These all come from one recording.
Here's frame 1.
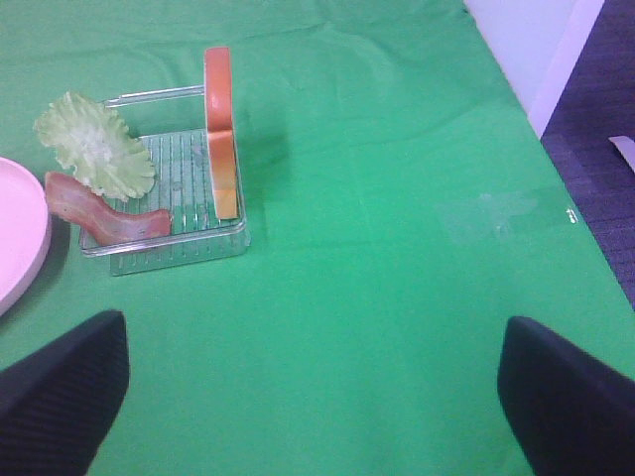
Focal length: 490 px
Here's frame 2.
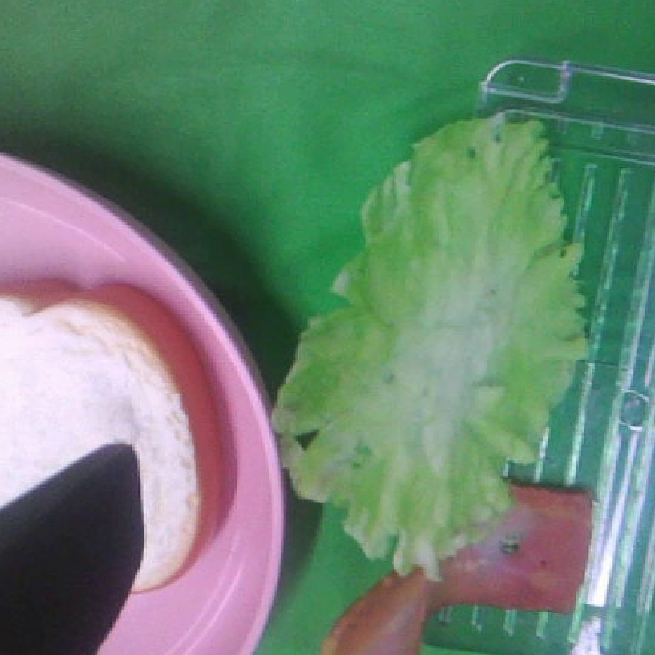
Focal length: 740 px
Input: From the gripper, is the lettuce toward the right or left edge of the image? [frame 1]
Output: Left
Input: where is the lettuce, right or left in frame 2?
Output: Right
